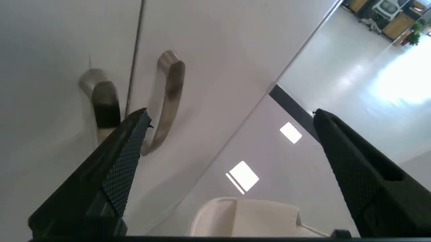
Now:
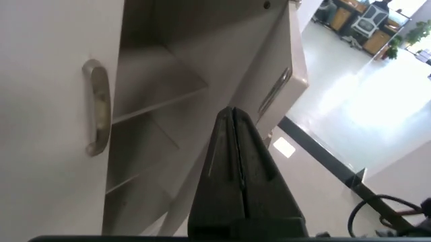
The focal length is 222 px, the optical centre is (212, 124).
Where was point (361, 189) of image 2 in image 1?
hidden
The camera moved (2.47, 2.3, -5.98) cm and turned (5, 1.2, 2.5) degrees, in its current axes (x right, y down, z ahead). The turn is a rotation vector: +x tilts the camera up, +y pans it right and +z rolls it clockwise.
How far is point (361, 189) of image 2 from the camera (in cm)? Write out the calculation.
Same point in image 1: hidden, so can't triangulate
Depth by eye ≈ 142.4 cm
